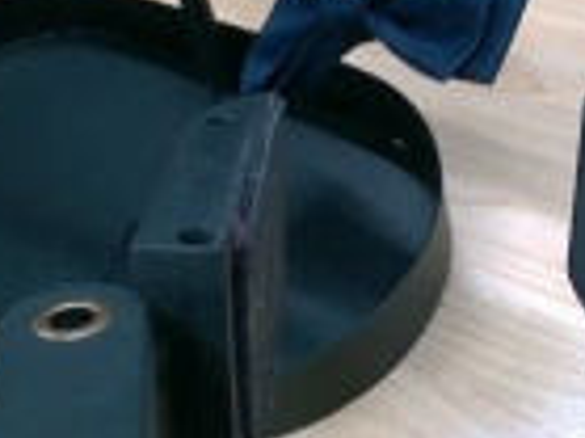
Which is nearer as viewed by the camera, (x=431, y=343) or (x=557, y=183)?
(x=431, y=343)

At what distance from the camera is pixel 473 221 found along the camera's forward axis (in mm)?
321

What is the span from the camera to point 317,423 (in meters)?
0.28

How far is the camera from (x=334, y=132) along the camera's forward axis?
0.36m

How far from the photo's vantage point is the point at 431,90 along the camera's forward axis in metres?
0.37

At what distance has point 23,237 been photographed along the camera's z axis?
36.3 cm

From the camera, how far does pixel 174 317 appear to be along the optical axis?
0.07 m

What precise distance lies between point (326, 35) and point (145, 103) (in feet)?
0.47

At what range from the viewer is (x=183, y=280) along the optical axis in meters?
0.07

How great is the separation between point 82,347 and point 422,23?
0.668 ft

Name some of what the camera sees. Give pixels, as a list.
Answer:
- bow tie (406, 10)

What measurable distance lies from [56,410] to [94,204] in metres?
0.31

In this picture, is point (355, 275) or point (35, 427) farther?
point (355, 275)

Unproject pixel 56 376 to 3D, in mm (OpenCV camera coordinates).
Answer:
(-16, 11, 66)

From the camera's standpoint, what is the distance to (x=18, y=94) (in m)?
0.43

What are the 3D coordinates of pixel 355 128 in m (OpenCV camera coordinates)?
(0.026, -0.036, 0.361)

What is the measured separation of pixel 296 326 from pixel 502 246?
0.07 metres

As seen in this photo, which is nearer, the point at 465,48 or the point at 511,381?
the point at 465,48
